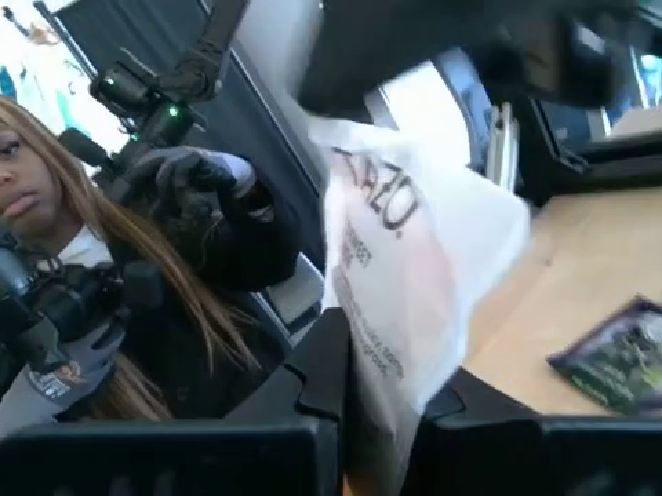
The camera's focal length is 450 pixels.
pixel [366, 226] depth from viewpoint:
7.9 cm
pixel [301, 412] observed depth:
5.9 cm
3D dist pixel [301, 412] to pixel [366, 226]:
3.4 cm
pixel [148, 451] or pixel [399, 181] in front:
Pixel [148, 451]
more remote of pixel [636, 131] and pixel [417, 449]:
Pixel [636, 131]
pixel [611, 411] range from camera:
24.0 cm
